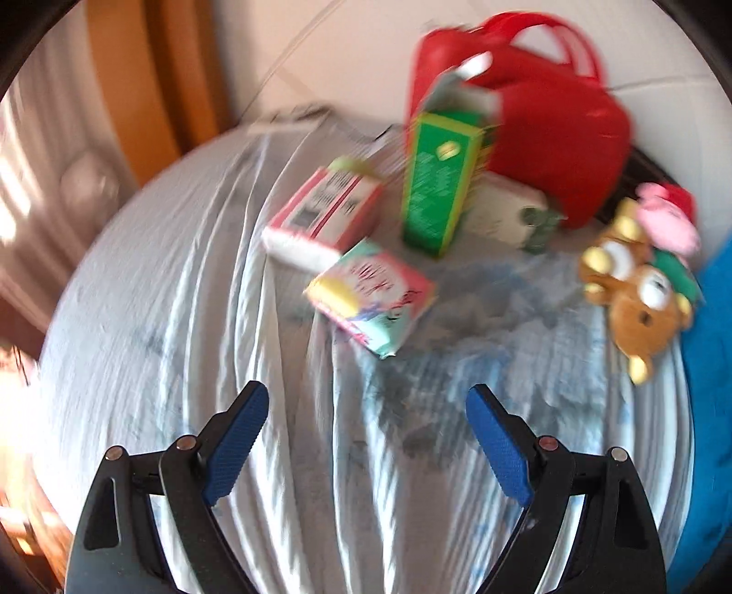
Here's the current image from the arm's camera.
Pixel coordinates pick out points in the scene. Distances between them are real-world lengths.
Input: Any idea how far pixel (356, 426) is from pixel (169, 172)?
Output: It's about 0.53 m.
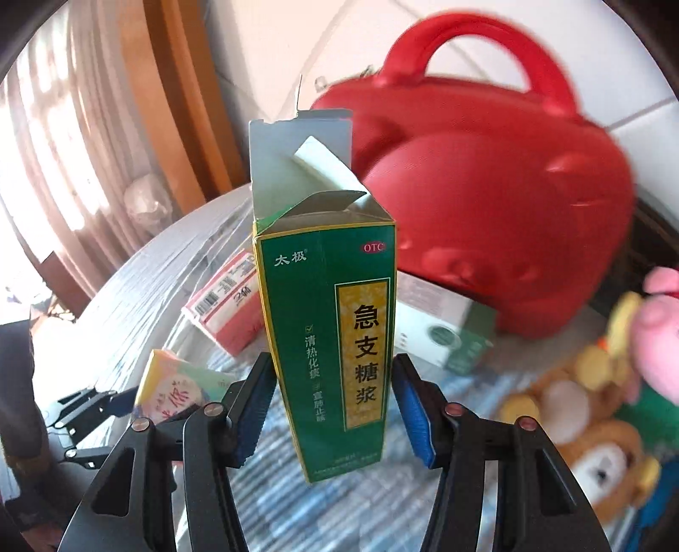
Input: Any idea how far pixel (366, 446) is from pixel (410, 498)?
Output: It's about 0.11 m.
